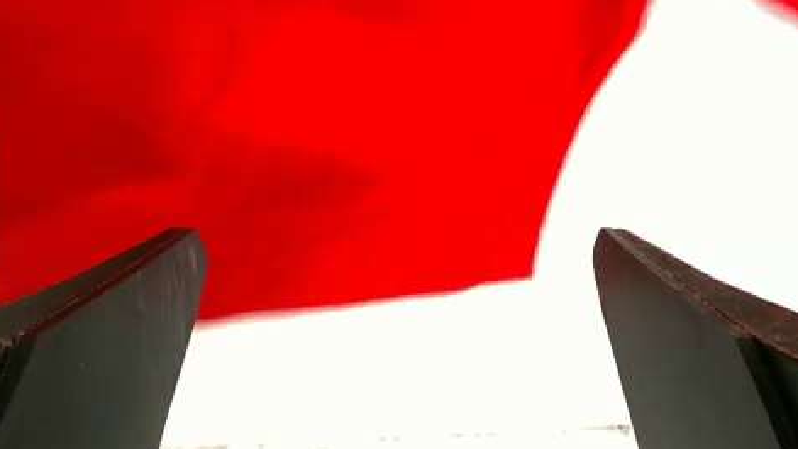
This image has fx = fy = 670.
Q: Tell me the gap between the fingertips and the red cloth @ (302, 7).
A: Approx. 6.1 centimeters
